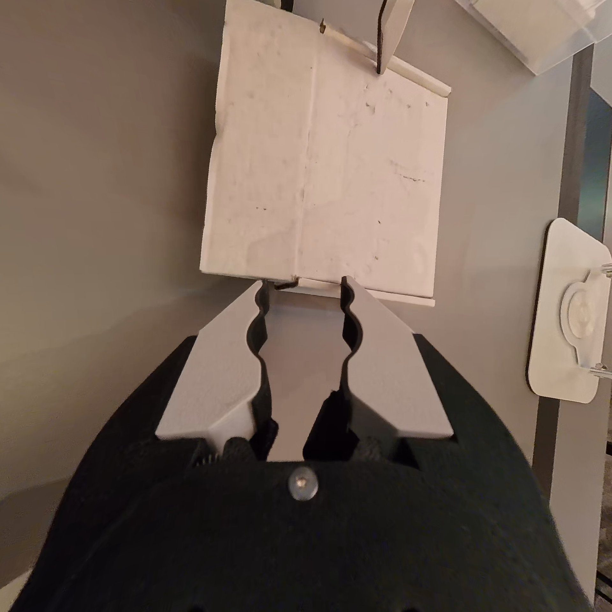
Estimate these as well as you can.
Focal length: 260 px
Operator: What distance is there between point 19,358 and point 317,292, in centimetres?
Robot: 16.7 centimetres
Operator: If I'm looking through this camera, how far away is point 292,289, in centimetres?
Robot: 15.4 centimetres
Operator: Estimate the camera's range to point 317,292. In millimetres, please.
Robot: 150 millimetres
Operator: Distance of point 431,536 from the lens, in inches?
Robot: 1.7 inches
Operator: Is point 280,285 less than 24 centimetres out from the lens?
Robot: yes
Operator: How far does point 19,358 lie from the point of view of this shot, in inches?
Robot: 5.5 inches
